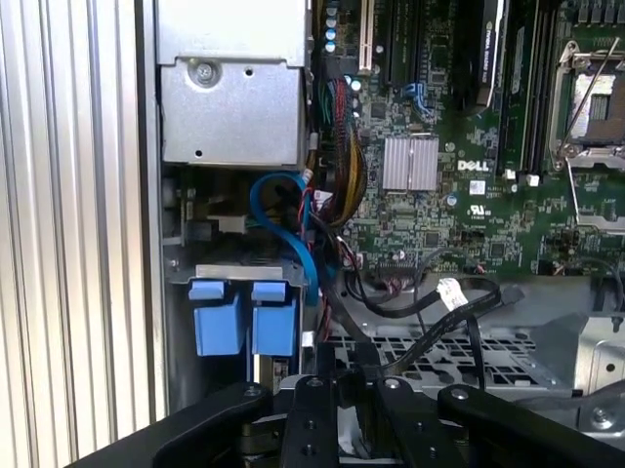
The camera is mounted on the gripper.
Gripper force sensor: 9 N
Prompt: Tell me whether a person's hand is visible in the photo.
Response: No, there isn't one.

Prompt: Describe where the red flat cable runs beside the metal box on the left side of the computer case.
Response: The flat cable there is blue, not red, and it curves down below the metal box toward the blue drive holders.

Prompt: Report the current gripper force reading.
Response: The gripper force sensor reads 9 N.

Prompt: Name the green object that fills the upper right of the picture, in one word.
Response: Motherboard

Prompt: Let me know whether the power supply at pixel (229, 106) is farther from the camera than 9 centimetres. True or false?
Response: true

